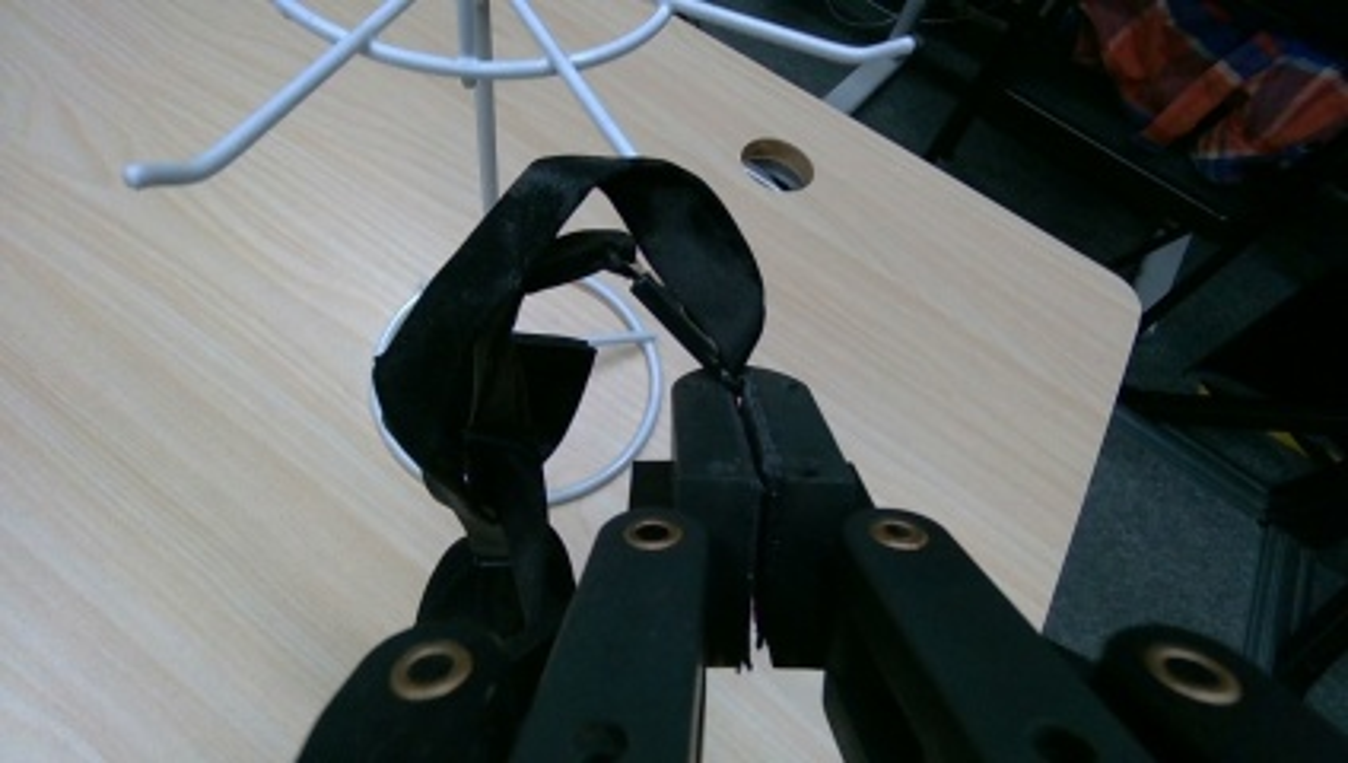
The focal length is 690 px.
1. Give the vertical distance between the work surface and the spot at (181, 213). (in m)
0.000 m
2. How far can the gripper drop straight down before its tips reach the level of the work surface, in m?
0.201 m
